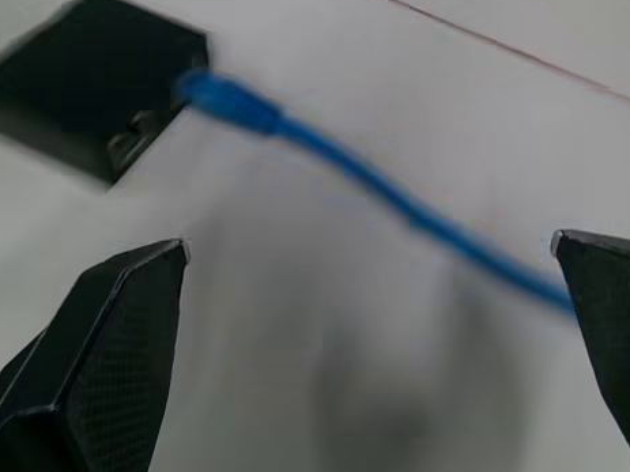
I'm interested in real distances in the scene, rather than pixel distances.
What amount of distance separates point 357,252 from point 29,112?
0.314 feet

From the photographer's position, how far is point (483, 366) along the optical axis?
13.3 cm

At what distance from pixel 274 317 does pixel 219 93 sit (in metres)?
0.077

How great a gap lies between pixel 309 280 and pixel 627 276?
3.08 inches

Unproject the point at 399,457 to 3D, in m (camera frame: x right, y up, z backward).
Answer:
(0.019, -0.050, -0.119)

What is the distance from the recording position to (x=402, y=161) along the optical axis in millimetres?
167

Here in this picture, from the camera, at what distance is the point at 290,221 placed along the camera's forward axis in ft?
0.492

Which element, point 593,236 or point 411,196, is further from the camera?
point 411,196

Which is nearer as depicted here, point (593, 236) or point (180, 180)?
point (593, 236)

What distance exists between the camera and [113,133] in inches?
5.57

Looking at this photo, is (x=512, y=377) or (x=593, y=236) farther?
(x=512, y=377)

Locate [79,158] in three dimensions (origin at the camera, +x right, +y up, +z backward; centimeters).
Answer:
(-6.4, 2.1, -14.6)

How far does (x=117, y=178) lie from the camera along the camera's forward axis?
0.150 m

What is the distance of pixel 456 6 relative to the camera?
22.3 cm

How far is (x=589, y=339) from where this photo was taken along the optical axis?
90 mm

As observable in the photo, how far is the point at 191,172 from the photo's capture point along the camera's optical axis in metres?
0.155

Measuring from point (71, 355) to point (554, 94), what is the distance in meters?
0.191
